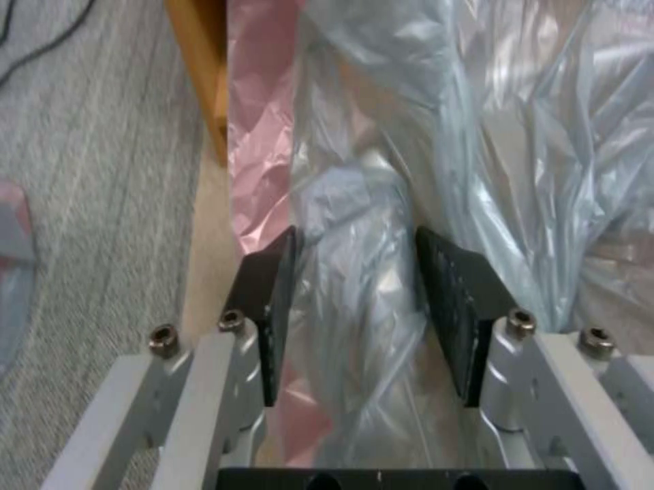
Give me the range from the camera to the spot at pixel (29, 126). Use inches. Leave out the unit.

20.2

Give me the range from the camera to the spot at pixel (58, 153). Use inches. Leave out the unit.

19.3

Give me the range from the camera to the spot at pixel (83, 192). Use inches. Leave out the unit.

18.2

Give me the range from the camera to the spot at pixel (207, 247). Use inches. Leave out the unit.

16.4

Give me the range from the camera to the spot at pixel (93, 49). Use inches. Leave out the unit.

22.9

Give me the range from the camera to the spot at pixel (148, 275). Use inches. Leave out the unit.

16.1

